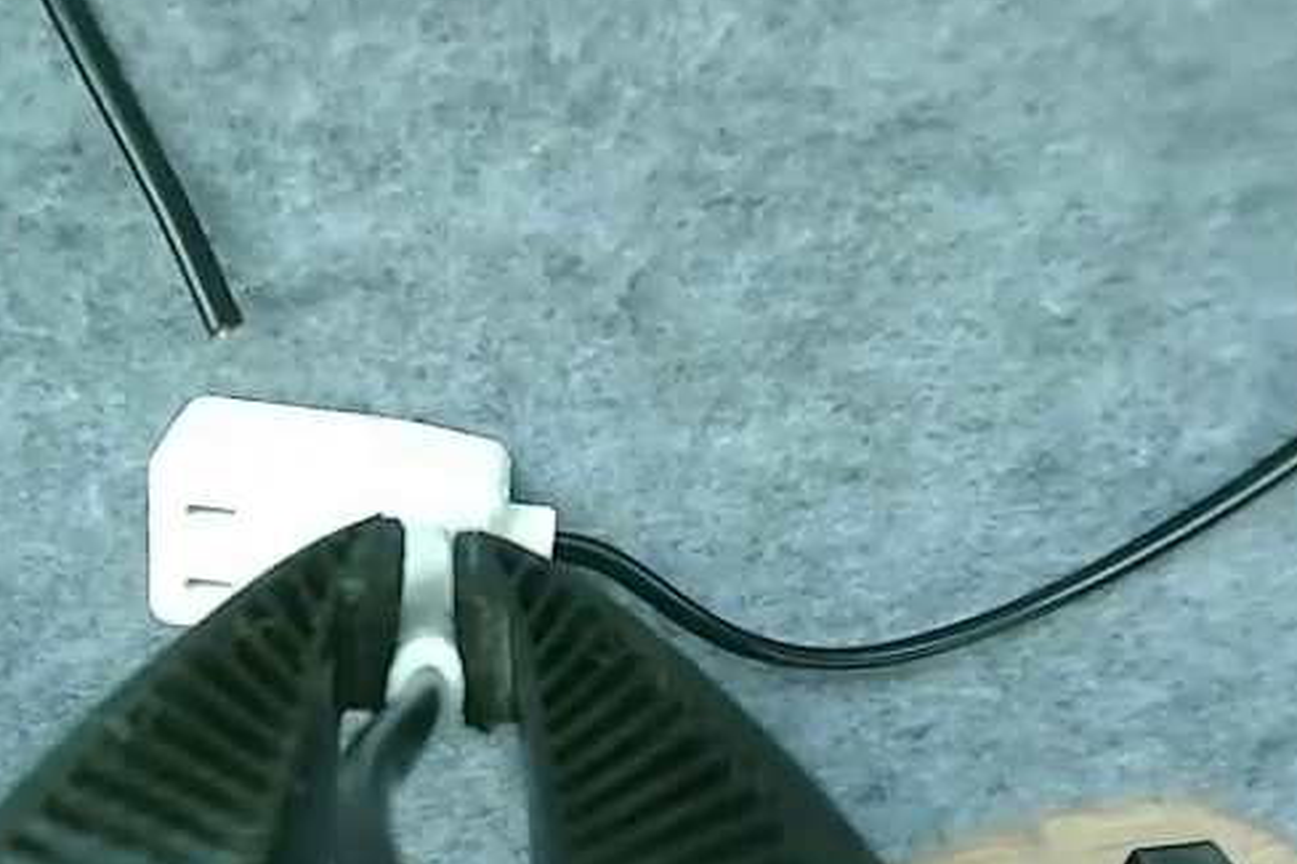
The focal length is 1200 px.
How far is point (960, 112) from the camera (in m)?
0.16
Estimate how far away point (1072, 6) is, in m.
0.15
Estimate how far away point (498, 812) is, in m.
0.20
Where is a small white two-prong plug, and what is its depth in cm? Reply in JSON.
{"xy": [413, 668], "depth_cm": 11.7}
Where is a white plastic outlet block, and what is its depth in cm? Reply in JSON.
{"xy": [304, 485], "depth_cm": 16.5}
